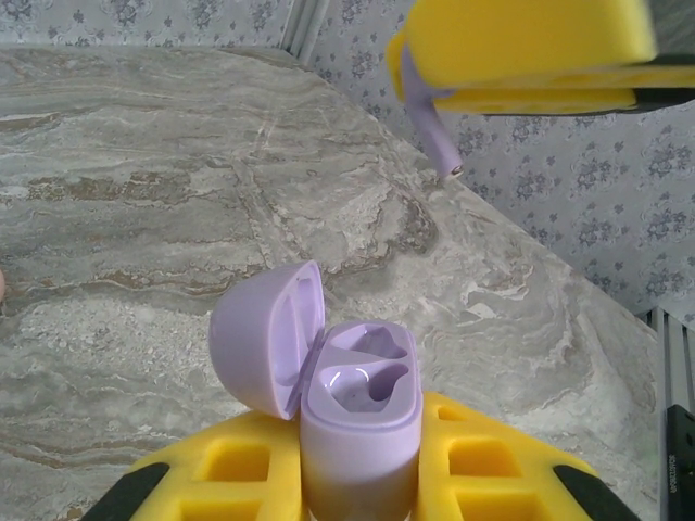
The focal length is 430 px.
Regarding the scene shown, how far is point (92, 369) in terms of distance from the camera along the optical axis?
0.778ft

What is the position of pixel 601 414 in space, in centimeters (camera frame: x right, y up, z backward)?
(23.8, -14.3, -39.3)

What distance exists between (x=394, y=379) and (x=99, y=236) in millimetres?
294

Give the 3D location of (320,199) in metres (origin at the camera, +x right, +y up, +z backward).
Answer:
(-0.026, 0.064, -0.446)

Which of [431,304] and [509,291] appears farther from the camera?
[509,291]

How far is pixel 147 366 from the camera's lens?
0.825ft

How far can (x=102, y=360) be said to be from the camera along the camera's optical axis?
0.243 metres

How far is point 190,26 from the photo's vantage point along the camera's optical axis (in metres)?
0.587

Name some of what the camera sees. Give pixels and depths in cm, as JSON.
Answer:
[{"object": "charging case", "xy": [359, 404], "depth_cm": 7.1}]

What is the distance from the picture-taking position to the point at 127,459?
0.215 meters

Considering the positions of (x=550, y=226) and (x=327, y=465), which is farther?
(x=550, y=226)

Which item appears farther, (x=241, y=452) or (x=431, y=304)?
(x=431, y=304)

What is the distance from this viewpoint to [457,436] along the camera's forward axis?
6.8cm

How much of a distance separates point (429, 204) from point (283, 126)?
205 mm

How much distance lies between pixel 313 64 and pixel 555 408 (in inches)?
27.04

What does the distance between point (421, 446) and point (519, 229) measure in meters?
0.587

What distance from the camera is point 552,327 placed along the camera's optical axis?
1.513 feet

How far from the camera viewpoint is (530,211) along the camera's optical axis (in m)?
0.656
